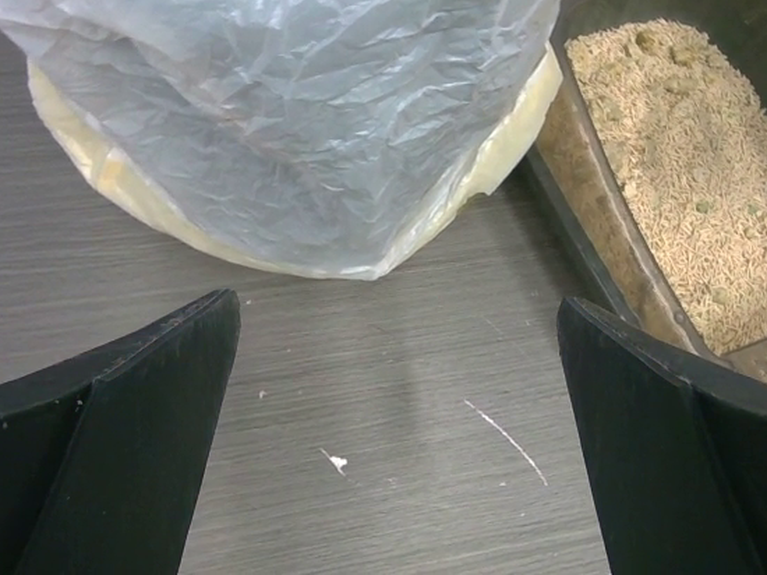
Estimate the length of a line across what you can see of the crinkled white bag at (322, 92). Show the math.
Actual size ≈ 29.9 cm
Endpoints: (32, 92), (552, 92)
Apparent size = 552 - 32 = 520 px
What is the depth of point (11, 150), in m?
0.41
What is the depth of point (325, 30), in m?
0.15
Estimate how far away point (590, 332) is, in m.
0.12
